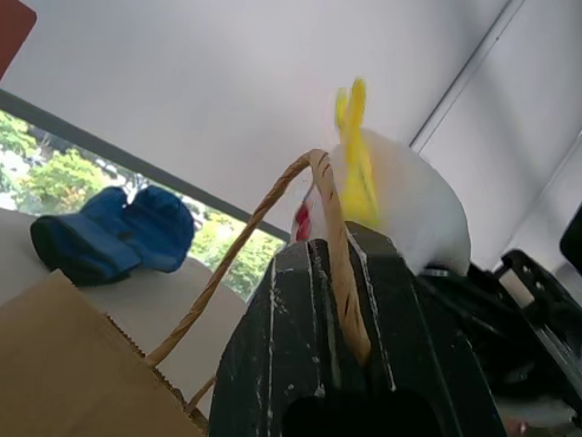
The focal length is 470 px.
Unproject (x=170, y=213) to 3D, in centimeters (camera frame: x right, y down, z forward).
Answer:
(-18.9, -0.8, 72.7)

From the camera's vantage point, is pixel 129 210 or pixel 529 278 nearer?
pixel 529 278

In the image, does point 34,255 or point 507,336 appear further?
point 34,255

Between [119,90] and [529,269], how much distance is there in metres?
0.755

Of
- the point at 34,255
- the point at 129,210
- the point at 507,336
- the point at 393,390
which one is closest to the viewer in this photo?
the point at 393,390

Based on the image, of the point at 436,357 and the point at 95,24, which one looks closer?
the point at 436,357

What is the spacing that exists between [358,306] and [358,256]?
1.1cm

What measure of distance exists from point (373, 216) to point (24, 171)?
0.908 meters

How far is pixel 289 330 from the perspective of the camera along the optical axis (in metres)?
0.062

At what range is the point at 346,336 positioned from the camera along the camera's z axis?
0.206 feet

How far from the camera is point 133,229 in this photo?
0.690m

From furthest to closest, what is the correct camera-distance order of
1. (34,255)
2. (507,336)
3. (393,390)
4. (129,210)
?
(129,210)
(34,255)
(507,336)
(393,390)

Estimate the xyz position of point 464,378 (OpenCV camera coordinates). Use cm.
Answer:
(2.2, 2.0, 5.9)

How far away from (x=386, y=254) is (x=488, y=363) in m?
0.122

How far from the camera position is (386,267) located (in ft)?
0.235

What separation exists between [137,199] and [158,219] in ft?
0.175

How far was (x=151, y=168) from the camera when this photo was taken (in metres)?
0.917

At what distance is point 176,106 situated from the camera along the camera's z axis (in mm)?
879

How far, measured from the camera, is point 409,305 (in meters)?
0.065

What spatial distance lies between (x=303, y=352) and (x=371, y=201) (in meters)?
0.054

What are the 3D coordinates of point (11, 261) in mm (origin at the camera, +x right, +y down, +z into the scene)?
(-291, 45, 475)

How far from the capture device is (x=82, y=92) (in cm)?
75.3

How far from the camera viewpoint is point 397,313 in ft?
0.209
